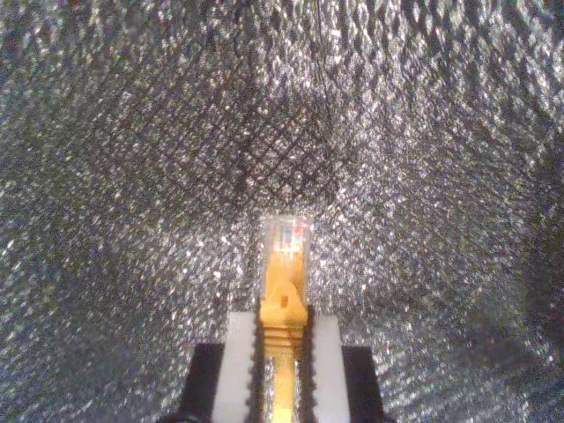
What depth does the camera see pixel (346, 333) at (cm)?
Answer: 30.8 cm
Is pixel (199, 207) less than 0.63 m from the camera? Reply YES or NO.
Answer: YES
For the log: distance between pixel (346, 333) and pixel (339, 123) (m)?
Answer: 0.120 m
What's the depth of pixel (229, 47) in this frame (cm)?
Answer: 26.4 cm
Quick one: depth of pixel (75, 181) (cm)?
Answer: 27.5 cm
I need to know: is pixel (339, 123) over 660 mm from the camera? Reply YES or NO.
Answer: NO
